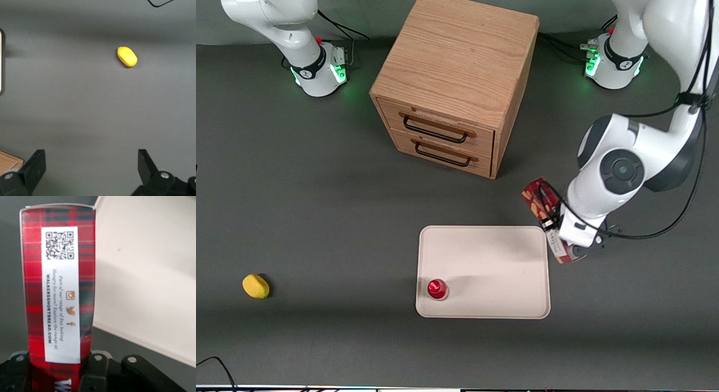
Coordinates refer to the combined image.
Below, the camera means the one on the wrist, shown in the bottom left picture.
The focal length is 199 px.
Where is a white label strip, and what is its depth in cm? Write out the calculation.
Location: (59, 299)
Endpoints: (59, 226), (62, 362)
Size in pixels = sqrt((62 - 59)^2 + (362 - 226)^2) = 136 px
True size: about 6.8 cm
Depth = focal length * true size / size in pixels = 199 * 6.8 / 136 = 10.0 cm
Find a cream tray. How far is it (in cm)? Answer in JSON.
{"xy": [165, 279], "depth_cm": 34.1}
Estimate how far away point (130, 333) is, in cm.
36.0
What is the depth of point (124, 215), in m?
0.317
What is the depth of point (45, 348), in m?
0.102
